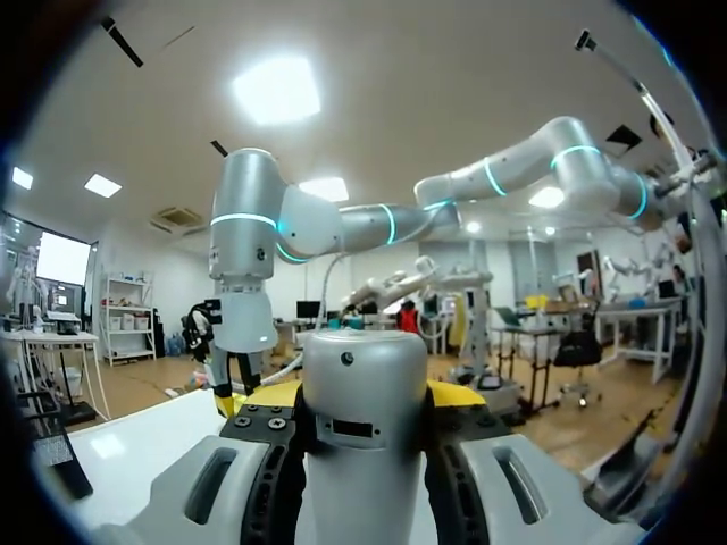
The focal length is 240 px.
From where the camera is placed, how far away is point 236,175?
0.853 feet

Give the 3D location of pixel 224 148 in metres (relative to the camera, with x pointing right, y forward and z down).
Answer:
(-1.524, 1.916, -1.399)

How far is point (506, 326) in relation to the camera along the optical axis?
201.0 centimetres

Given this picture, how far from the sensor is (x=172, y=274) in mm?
4034

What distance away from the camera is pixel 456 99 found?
60.80 inches

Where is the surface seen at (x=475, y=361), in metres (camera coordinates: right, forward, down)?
(0.940, 1.901, 0.716)

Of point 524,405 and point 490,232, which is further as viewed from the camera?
point 490,232

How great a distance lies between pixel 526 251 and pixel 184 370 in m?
7.166

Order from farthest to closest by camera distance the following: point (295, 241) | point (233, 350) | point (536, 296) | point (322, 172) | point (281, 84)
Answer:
1. point (536, 296)
2. point (322, 172)
3. point (281, 84)
4. point (295, 241)
5. point (233, 350)

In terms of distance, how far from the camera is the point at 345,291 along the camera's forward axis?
5220 millimetres

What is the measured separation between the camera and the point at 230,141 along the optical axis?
1840 mm

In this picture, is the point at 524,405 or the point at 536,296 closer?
the point at 524,405

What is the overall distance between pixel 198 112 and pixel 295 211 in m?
2.193

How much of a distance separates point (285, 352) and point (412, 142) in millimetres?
3515

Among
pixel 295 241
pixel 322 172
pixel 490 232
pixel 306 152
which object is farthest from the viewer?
pixel 490 232

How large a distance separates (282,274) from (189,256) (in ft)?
8.040

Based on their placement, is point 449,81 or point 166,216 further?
point 166,216

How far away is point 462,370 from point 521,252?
163.03 inches

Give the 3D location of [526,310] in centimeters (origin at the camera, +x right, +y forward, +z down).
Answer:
(333.2, 429.4, 63.1)

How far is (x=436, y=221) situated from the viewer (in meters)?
0.542

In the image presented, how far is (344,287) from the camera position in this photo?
5.231m

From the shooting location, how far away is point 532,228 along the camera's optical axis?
14.336 ft

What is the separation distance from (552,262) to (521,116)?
4.007m
